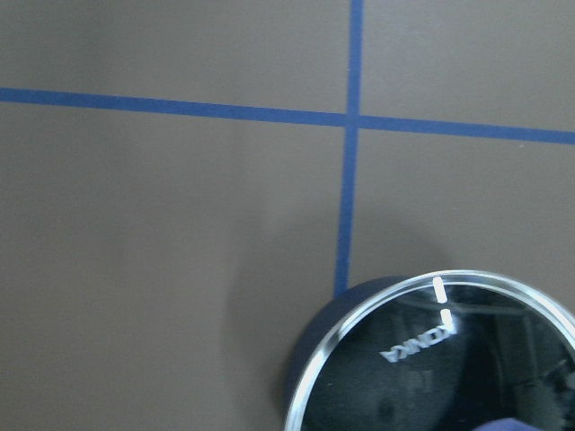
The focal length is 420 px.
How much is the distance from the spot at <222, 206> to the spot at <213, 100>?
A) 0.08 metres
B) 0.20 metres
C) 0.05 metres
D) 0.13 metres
A)
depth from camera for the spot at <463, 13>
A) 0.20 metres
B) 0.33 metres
B)
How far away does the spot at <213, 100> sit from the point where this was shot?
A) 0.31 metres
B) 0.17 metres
A)
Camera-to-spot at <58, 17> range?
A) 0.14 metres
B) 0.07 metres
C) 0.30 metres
C)
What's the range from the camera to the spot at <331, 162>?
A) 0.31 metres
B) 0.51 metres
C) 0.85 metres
A)
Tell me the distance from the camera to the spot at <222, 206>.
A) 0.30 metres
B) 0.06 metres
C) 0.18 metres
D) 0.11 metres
A)
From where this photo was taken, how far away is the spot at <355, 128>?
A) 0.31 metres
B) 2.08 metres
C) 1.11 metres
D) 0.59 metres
A)
